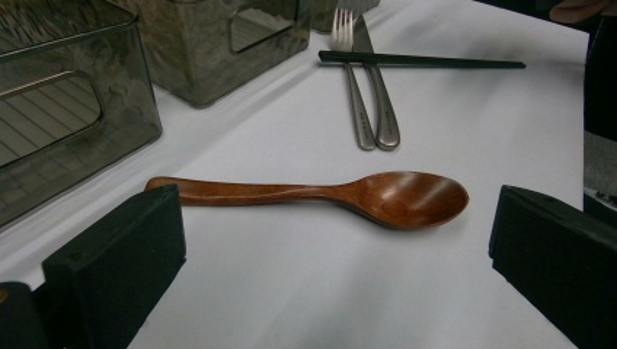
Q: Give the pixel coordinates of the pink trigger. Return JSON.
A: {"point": null}
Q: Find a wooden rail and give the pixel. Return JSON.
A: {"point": null}
Q: Please tell me the depth of pixel (x=508, y=204) as seen from the camera. Report lengths in centimetres. Return JSON.
A: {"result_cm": 8}
Q: Check whether the camera can see a spoon. Return JSON.
A: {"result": true}
